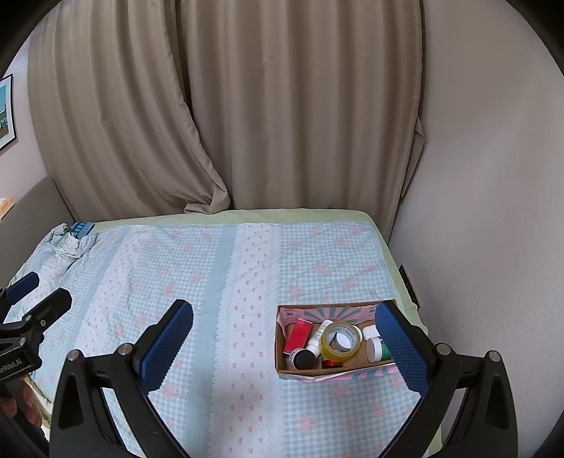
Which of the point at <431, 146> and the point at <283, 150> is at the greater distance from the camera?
the point at <283, 150>
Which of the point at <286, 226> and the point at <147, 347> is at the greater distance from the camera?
the point at <286, 226>
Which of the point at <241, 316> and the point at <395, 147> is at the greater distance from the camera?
the point at <395, 147>
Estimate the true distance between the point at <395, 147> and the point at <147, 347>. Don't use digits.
ninety-eight centimetres
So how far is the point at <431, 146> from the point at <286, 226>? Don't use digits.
sixty-seven centimetres
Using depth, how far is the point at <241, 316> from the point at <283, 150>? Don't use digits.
sixty-five centimetres
